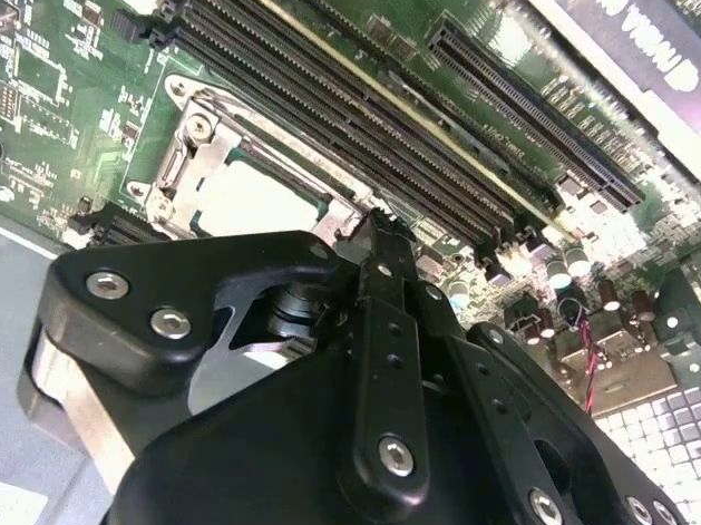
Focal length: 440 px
dist the spot at column 58, row 366 to the spot at column 601, row 242 (cm): 17.8
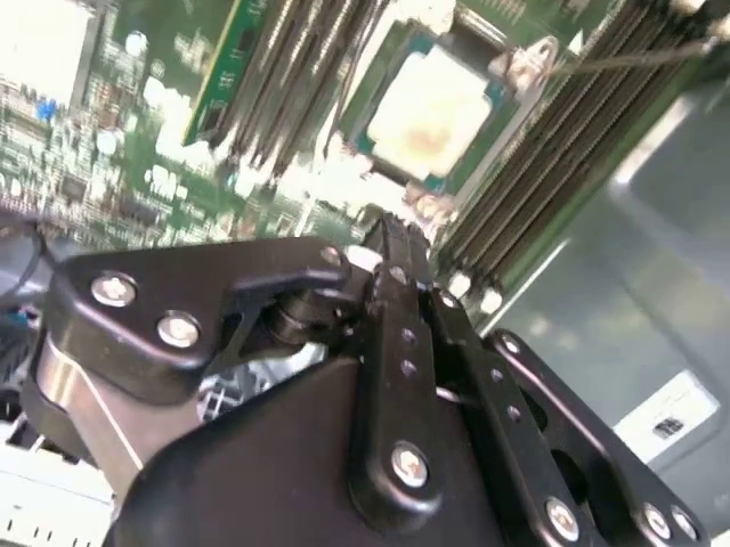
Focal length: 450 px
dist the spot at column 98, row 501 to the spot at column 37, row 161 (cm): 16.6
